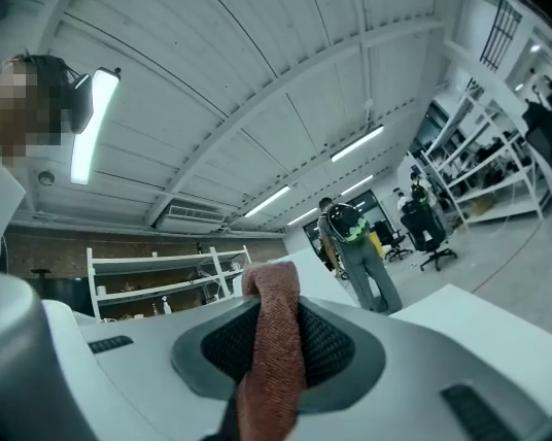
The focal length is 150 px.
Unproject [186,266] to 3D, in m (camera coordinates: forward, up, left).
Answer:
(2.785, -0.915, 1.771)

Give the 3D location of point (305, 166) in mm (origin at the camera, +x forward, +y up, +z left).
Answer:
(3332, 1213, -657)

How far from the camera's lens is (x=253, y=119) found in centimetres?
185.4

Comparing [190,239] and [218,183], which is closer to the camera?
[218,183]

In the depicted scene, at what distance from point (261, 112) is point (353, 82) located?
1480 millimetres

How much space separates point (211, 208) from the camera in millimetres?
3398

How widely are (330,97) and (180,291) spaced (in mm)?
4064

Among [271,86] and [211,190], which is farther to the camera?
[211,190]

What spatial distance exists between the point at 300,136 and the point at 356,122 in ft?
4.17

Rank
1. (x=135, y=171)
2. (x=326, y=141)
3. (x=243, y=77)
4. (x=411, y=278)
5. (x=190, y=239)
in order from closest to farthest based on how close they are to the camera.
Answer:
(x=243, y=77) → (x=135, y=171) → (x=411, y=278) → (x=326, y=141) → (x=190, y=239)

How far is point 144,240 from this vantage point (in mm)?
2417

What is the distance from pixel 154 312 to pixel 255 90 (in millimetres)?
3180

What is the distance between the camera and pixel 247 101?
1547mm

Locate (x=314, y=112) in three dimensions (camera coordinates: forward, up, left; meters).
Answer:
(2.077, 1.665, -0.596)

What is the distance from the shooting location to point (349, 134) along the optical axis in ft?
9.35

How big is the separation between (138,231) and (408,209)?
4559mm

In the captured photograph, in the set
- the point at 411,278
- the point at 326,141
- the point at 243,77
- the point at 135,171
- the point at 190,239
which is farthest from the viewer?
the point at 190,239

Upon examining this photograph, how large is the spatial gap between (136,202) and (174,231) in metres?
1.05

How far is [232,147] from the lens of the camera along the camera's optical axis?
2169mm

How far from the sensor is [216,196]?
313.5 centimetres

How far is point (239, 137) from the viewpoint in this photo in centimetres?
204.8

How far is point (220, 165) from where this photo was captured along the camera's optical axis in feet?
7.87

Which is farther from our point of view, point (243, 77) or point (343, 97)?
point (343, 97)
